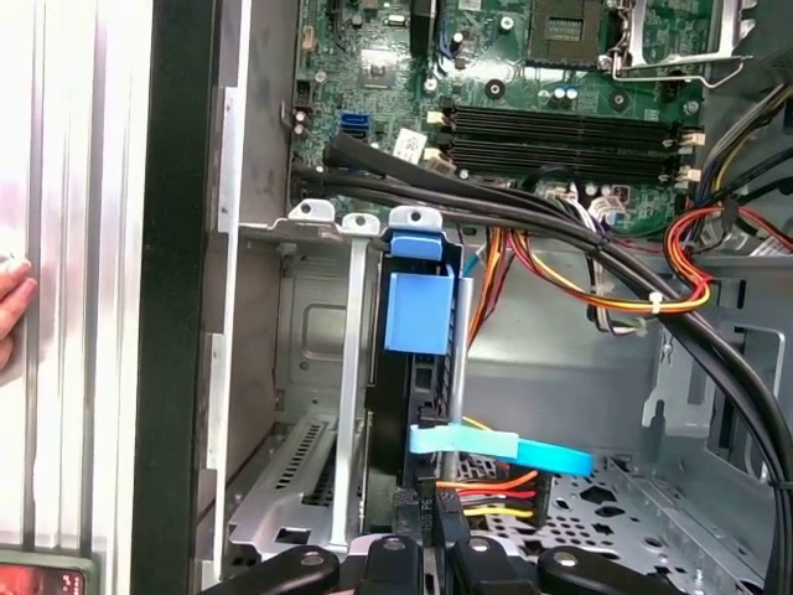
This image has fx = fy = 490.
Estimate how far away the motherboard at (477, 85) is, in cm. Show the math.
Real span ≈ 23.9 cm
Edge pixels: (299, 46), (702, 135)
Span in the image = √((702 − 299)² + (135 − 46)²) = 413 px
Depth = focal length × real span ÷ span in the image = 490 × 23.9 ÷ 413 = 28.4 cm
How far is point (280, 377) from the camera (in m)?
0.322
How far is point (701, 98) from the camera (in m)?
0.295
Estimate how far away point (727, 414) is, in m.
0.314
